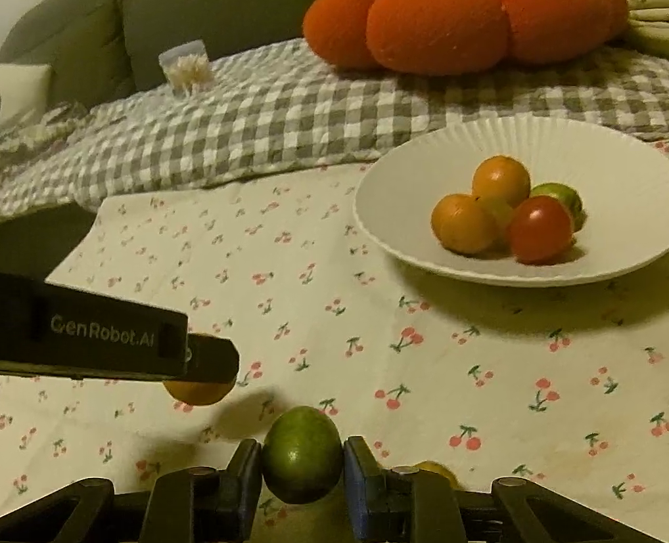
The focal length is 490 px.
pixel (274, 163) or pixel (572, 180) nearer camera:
Pixel (572, 180)
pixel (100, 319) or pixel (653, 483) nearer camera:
Pixel (100, 319)
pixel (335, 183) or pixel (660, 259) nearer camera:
Pixel (660, 259)
